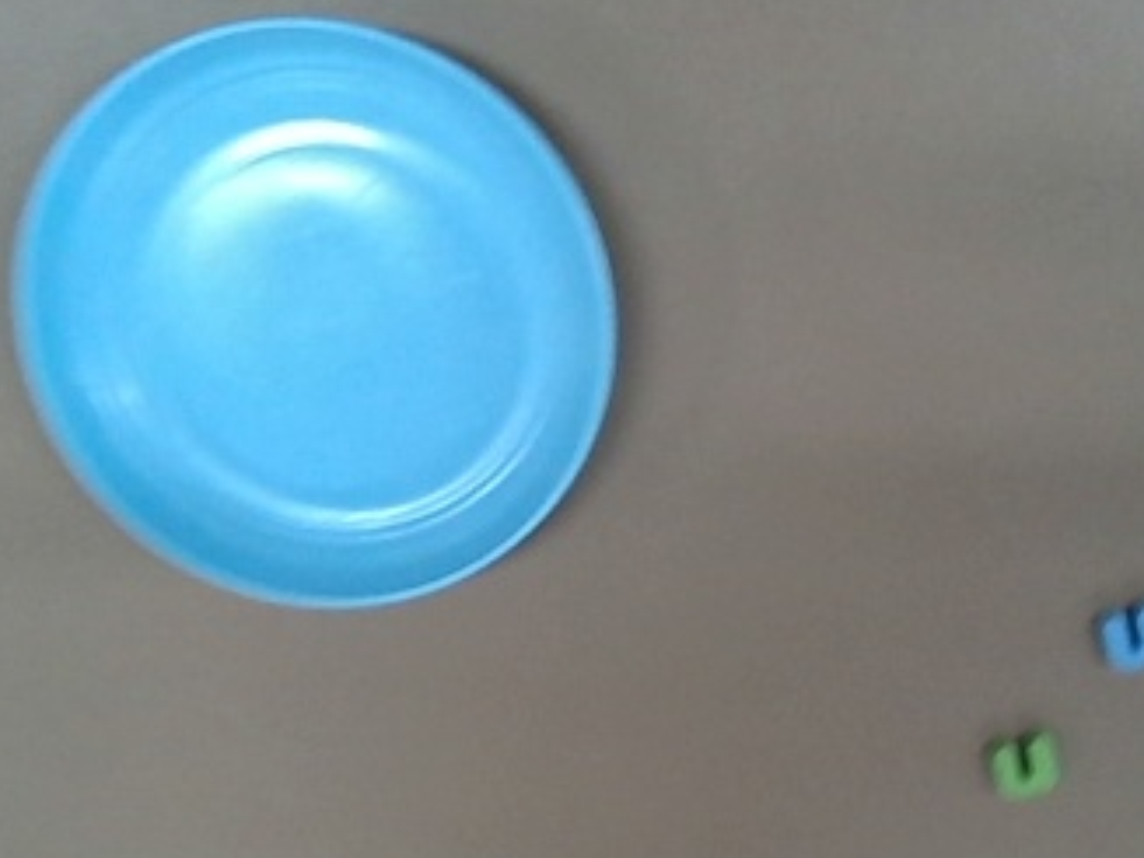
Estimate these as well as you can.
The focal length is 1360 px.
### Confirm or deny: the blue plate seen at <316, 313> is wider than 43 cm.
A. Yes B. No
B

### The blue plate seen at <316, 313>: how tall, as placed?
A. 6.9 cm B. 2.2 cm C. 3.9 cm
B

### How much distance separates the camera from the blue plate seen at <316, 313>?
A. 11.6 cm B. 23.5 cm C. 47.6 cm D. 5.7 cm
C

